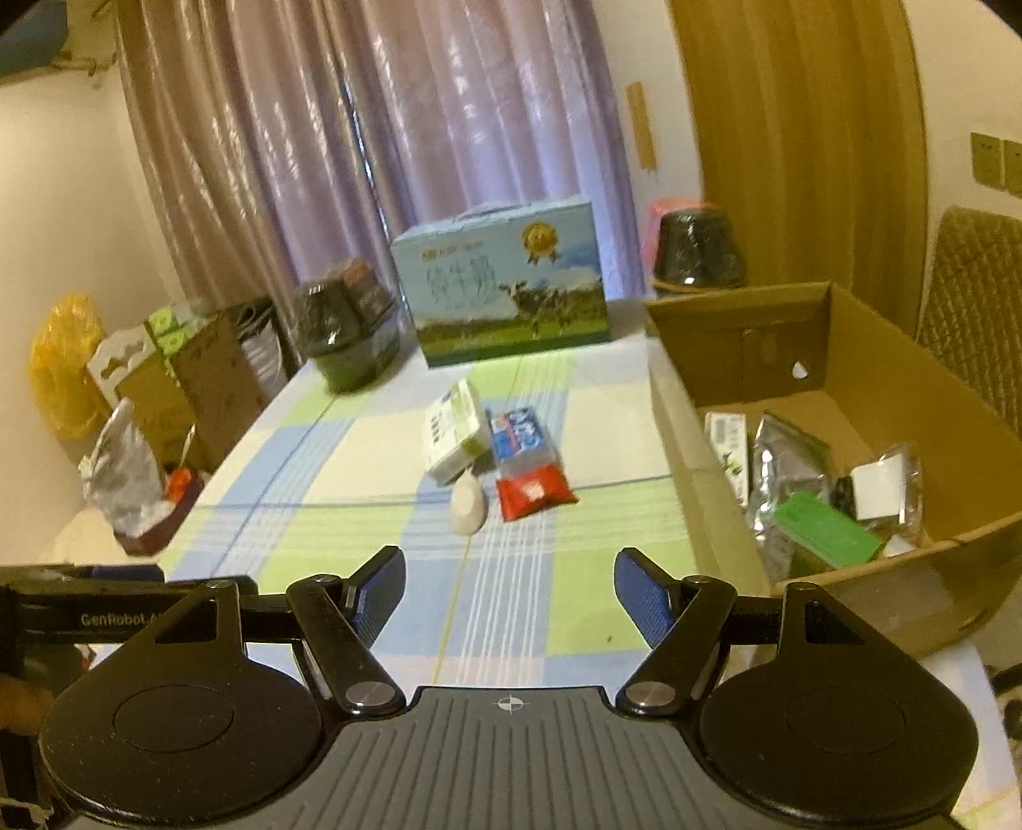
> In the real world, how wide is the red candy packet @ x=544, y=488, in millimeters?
34 millimeters
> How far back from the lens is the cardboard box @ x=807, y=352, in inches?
16.7 inches
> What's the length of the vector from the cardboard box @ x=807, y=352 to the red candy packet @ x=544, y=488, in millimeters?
311 millimeters
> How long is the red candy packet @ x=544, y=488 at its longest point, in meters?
0.061 meters
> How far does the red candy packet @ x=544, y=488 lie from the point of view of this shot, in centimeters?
41.3 centimeters
